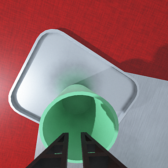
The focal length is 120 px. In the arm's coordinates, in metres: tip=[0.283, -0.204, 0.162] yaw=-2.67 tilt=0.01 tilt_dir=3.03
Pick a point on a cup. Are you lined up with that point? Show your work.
Cup: pixel (78, 120)
Where the gripper would land: (73, 100)
Offset right in the picture ≈ 0.008 m
Offset up in the picture ≈ -0.024 m
Picture right, in the arm's axes = (cos(yaw), sin(yaw)) = (cos(-2.67), sin(-2.67)) = (-0.891, -0.454)
Picture up, in the arm's axes = (-sin(yaw), cos(yaw)) = (0.454, -0.891)
Move = offset right × picture right + offset up × picture up = 0.008 × (-0.891, -0.454) + (-0.024) × (0.454, -0.891) = (-0.018, 0.018) m
Target = tip + move = (0.283, -0.204) + (-0.018, 0.018) = (0.265, -0.186) m
Length of the move = √((-0.018)² + 0.018²) = 0.025 m
Lined up (within 0.02 m)? 0.025 ≥ 0.02, so no
